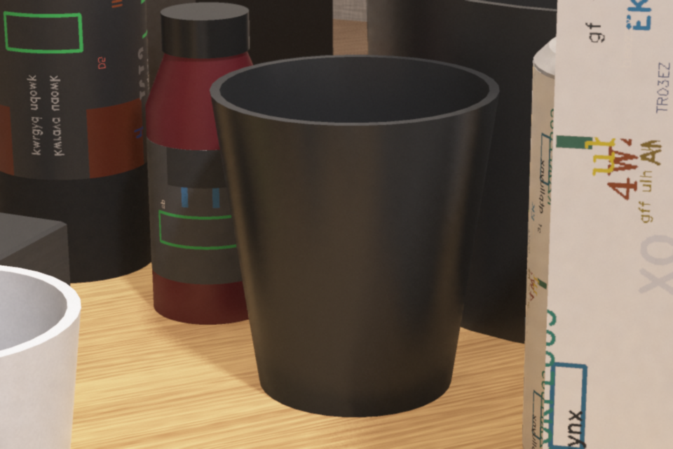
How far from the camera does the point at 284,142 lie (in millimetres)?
515

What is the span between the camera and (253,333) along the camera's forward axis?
0.56 meters

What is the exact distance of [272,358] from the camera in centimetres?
55.5

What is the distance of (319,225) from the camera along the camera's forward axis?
52.3 centimetres

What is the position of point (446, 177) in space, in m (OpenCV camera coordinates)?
(0.032, -0.014, 0.525)

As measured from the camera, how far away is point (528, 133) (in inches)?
22.85

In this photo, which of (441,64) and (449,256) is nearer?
(449,256)

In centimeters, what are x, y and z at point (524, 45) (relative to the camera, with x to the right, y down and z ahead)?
(6.0, -5.7, 57.2)

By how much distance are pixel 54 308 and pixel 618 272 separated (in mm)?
133

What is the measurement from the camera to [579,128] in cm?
38.3

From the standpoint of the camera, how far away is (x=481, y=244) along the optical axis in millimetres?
604

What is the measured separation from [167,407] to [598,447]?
19.0 cm

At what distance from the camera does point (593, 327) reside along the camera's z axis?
396mm

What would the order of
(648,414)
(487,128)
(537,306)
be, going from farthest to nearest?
(487,128)
(537,306)
(648,414)

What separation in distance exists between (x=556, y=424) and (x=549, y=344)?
0.02 meters

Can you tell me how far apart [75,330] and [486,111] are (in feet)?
0.57

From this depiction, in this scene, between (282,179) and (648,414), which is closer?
(648,414)
